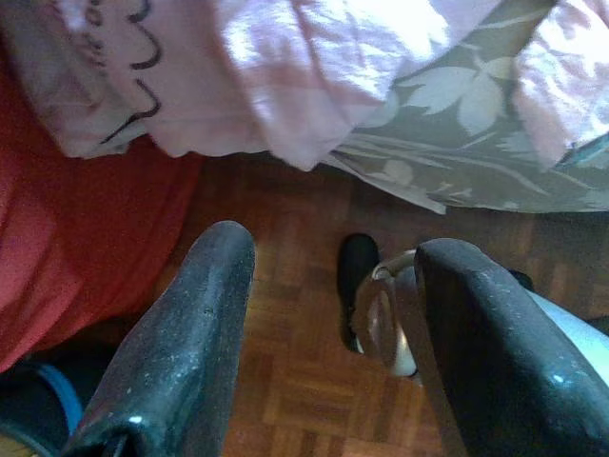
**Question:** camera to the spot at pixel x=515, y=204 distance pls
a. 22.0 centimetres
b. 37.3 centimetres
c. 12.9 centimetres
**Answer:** b. 37.3 centimetres

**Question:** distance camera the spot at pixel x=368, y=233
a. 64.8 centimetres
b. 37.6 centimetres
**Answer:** a. 64.8 centimetres

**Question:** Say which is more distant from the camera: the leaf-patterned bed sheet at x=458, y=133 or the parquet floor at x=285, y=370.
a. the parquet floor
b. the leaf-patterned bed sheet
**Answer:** a. the parquet floor

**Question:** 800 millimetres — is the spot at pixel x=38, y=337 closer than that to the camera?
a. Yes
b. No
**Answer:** a. Yes

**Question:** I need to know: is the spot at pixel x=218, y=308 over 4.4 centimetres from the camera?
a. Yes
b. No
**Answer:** a. Yes

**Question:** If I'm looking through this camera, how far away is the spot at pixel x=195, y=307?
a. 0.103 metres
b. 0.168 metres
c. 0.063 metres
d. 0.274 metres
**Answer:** c. 0.063 metres

